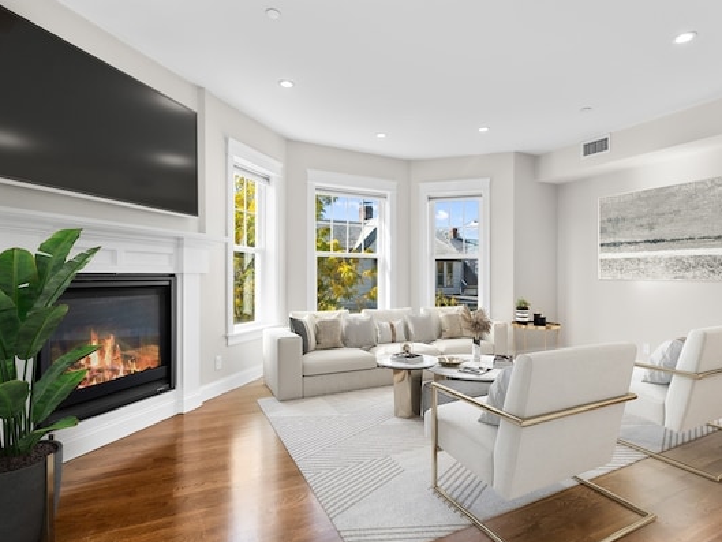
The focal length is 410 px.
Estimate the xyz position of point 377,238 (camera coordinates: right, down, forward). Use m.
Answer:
(0.25, -0.49, 6.14)

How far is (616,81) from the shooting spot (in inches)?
139

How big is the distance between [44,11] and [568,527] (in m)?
4.28

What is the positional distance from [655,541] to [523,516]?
58 cm

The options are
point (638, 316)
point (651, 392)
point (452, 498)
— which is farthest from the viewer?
point (638, 316)

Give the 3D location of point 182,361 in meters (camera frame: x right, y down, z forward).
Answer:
(-1.59, 0.80, 3.79)

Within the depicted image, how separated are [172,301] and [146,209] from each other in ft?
2.74

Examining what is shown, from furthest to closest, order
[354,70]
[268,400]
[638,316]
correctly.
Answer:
[638,316], [268,400], [354,70]

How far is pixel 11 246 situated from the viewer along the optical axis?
8.30 feet

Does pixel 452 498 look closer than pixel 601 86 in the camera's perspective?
Yes

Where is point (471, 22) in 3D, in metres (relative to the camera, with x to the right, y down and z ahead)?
(0.75, -1.67, 2.75)

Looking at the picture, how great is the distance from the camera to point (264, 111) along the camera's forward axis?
4.47 m

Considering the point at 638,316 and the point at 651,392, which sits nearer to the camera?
the point at 651,392

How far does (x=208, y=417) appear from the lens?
368 cm

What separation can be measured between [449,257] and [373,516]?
14.6ft

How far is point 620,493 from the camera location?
2.27 meters

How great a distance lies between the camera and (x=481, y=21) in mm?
2728

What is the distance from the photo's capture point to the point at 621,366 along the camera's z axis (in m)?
1.96

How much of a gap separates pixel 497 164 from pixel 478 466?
15.6 feet

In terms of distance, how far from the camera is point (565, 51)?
3.07m

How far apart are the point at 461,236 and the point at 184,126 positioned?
3949mm

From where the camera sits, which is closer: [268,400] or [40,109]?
[40,109]

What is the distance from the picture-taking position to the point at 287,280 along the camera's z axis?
5.41 metres
